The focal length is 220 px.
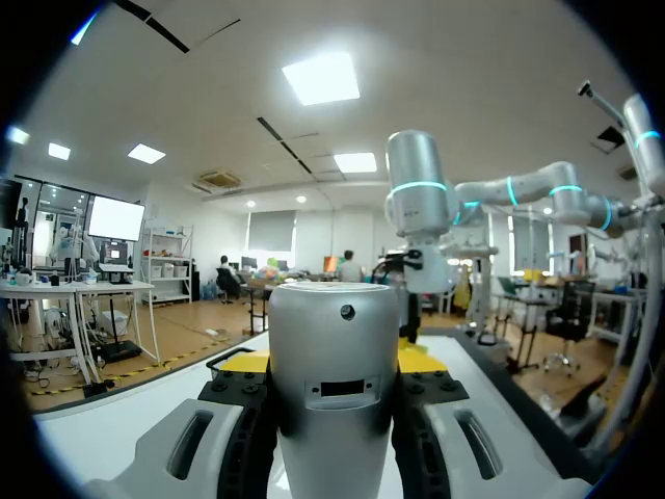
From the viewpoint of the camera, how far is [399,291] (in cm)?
34.2

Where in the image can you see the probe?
(335,386)

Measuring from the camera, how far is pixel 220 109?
1.781 meters

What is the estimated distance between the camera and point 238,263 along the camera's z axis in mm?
5571

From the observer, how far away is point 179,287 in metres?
3.982

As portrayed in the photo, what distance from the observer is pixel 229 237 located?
17.733ft

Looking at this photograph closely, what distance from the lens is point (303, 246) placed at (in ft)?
16.497

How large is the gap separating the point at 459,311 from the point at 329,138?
13.285ft

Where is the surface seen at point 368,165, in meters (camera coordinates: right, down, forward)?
(0.499, -1.481, 3.346)

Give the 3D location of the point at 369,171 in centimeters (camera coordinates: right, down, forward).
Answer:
(54.4, -147.1, 355.0)

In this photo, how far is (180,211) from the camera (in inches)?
158.35

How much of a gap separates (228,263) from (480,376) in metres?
5.916

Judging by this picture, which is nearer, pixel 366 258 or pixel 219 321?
pixel 219 321

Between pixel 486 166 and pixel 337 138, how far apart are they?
241.8 centimetres

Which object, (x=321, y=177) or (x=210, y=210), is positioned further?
(x=210, y=210)

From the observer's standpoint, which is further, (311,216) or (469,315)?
(311,216)

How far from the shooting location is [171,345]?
1.804 m

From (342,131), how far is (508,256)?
4.464m
